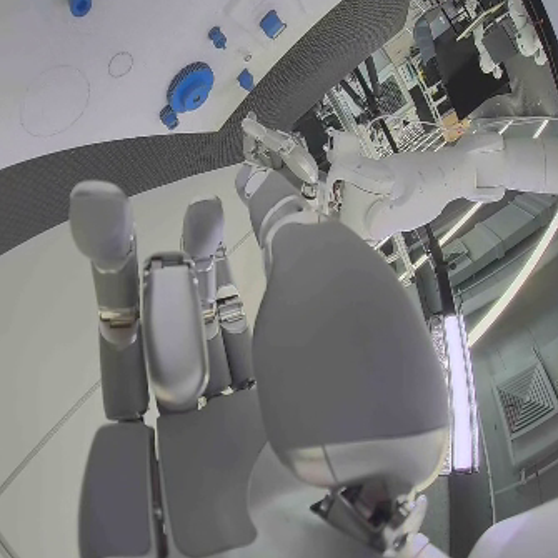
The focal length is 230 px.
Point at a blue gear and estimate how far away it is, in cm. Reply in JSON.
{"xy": [189, 89], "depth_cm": 22.5}
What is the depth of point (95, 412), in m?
0.775
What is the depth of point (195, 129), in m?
0.354
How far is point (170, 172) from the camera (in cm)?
42.6
